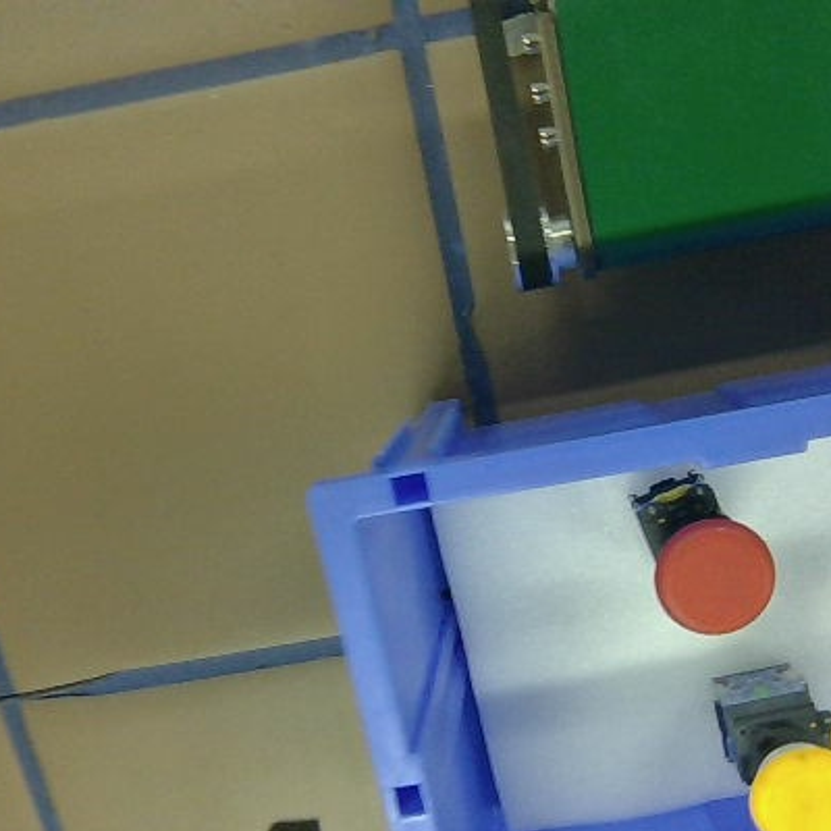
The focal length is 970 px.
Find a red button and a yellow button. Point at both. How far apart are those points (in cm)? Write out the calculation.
Red button: pixel (715, 570), depth ≈ 30.6 cm
Yellow button: pixel (807, 790), depth ≈ 32.5 cm
Gap across the image ≈ 8.3 cm
Depth gap = 32.5 − 30.6 = 1.9 cm
Distance = √(gap across the image² + depth gap²) = √(8.3² + 1.9²) = 8.5 cm
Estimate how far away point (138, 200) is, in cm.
38.6
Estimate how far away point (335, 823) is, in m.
0.448
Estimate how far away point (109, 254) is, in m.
0.392
